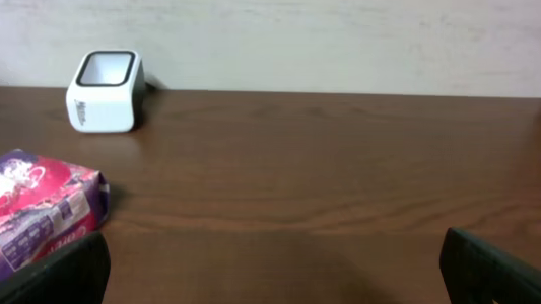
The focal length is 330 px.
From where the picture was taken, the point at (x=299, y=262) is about 29.5 centimeters away.
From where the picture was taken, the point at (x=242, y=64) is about 59.3 centimeters away.
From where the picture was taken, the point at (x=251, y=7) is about 54.0 centimeters away.
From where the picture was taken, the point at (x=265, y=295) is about 26.7 centimeters away.
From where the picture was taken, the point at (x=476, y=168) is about 42.8 centimeters away.
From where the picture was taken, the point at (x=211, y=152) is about 43.9 centimeters away.
